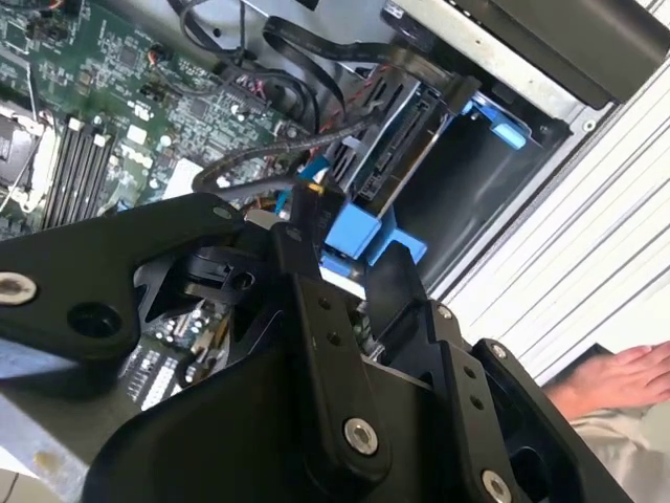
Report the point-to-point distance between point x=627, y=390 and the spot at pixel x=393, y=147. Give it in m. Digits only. 0.65
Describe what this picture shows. A black gripper reaches into an open computer case with a green circuit board, black cables and blue plastic parts, while a person's hand is visible at the right.
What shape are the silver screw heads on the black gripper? Round
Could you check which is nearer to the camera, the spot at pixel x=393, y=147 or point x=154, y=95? spot at pixel x=393, y=147
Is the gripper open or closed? Partly open
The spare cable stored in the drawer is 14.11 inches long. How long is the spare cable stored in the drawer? The spare cable in the drawer is 14.11 inches long.
